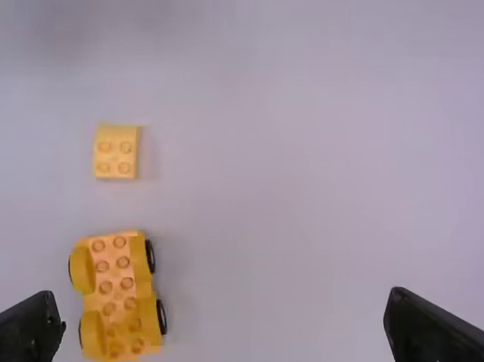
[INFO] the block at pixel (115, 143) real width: 0.033 metres
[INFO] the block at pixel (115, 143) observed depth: 0.263 metres
